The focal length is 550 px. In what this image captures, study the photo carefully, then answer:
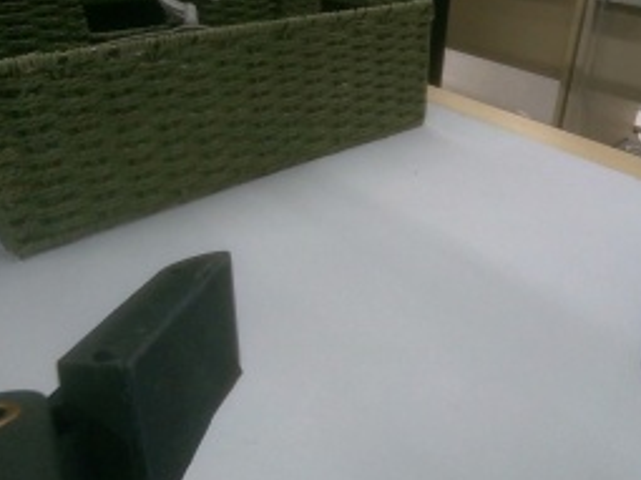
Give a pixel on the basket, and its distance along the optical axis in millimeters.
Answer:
[172,104], 390 millimeters

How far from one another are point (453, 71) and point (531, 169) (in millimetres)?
1877

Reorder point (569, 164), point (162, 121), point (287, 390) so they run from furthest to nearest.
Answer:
point (569, 164) > point (162, 121) > point (287, 390)

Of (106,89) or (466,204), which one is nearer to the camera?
(106,89)

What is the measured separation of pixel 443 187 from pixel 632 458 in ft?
0.853

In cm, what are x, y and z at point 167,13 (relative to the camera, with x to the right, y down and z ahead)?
(-14.8, -22.2, 55.9)

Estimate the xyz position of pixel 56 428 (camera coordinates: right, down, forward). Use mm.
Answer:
(-31, 23, 70)

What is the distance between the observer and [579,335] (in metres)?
0.287

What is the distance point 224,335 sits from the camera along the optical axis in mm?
96

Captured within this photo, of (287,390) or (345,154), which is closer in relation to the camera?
(287,390)

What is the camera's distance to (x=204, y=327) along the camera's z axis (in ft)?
0.287

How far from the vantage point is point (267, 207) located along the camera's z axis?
0.418m

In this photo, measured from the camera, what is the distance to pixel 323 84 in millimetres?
459

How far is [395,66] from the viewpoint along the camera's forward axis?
500 millimetres

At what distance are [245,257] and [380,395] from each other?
0.471ft

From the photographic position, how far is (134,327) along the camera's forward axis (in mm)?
76

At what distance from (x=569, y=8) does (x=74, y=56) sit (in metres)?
1.729

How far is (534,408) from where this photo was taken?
249 millimetres
